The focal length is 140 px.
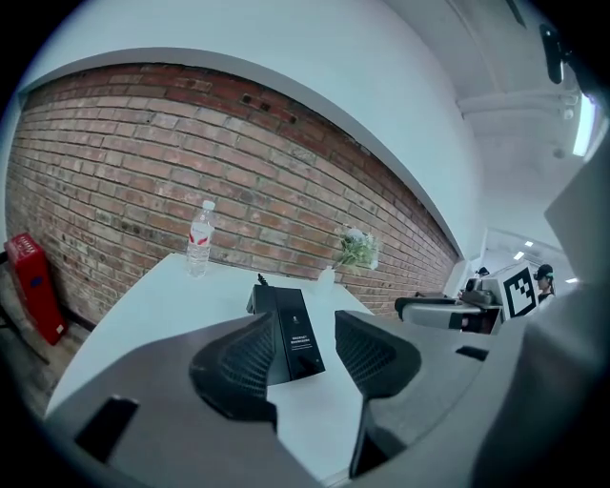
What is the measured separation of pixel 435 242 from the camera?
1.182 m

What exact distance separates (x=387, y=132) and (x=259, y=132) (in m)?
0.524

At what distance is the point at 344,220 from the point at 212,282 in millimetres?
602

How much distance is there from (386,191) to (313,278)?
0.638m

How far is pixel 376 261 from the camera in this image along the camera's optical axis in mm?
532

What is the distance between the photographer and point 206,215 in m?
0.348

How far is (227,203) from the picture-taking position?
471 mm

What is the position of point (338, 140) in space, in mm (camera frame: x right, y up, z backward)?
(146, 460, -557)

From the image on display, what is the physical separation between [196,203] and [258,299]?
418 millimetres

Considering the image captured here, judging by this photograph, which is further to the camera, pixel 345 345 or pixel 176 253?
pixel 176 253

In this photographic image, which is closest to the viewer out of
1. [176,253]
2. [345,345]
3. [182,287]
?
[345,345]

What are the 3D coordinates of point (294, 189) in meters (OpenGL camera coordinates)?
(-0.048, 0.215, -0.549)

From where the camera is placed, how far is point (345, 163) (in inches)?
23.63

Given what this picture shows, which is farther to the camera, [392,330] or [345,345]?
[345,345]

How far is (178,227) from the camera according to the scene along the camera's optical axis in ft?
1.384

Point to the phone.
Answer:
[291,334]

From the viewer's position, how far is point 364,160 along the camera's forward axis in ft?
2.071

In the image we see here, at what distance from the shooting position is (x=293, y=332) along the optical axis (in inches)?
10.07
